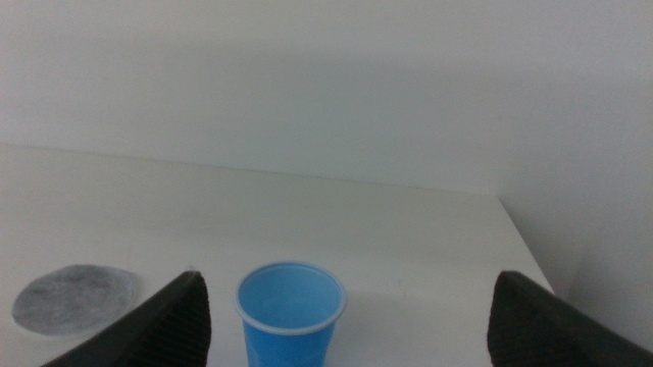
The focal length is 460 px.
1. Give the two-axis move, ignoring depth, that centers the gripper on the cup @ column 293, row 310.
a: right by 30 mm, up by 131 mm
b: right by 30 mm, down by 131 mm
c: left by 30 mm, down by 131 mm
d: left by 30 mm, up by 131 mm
c: left by 30 mm, down by 131 mm
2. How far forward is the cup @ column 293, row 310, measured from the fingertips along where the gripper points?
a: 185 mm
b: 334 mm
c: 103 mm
a: 185 mm
